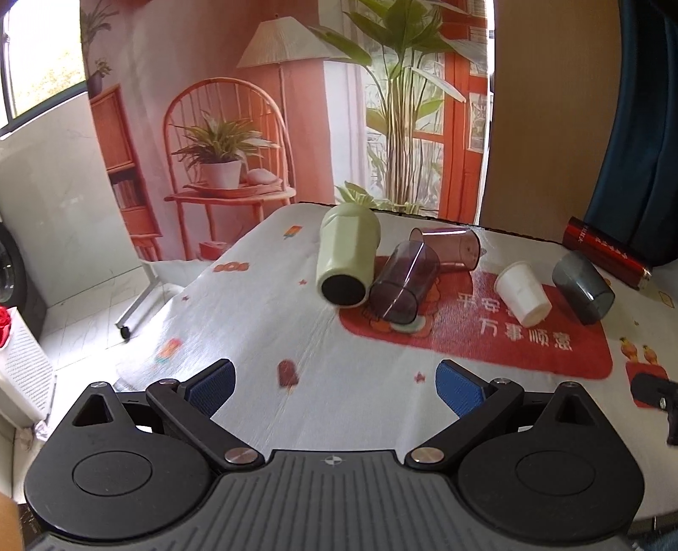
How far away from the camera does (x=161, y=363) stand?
1.133 ft

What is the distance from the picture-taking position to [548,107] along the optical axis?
47.6 centimetres

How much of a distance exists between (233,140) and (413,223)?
54.1 centimetres

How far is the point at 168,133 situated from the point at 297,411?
0.878 metres

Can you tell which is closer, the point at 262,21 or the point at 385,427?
the point at 385,427

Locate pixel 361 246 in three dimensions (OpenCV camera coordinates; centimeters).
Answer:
(3.3, -5.1, 39.1)

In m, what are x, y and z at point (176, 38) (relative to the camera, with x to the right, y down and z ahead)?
(-0.423, -0.669, 0.571)

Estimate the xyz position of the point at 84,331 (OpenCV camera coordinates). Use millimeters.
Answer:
(-1141, 198, 1106)

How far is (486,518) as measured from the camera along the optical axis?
39 millimetres

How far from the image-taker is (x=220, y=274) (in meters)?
0.486

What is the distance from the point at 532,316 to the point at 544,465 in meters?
0.349

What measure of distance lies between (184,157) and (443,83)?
0.738 m

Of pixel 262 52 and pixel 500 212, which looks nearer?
pixel 262 52

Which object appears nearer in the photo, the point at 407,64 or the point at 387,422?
the point at 387,422

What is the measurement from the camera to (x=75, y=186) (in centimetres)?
106.5

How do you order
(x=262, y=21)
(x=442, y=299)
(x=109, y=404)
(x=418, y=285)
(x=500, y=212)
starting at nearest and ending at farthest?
(x=109, y=404) → (x=418, y=285) → (x=442, y=299) → (x=262, y=21) → (x=500, y=212)

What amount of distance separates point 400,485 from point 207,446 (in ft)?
0.142

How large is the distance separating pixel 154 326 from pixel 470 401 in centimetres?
42.0

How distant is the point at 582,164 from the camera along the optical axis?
1.577 ft

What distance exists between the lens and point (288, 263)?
0.498 m

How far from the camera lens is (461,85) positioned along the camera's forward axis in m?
0.573

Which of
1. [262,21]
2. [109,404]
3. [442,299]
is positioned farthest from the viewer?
[262,21]

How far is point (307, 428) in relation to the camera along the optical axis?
0.280 metres
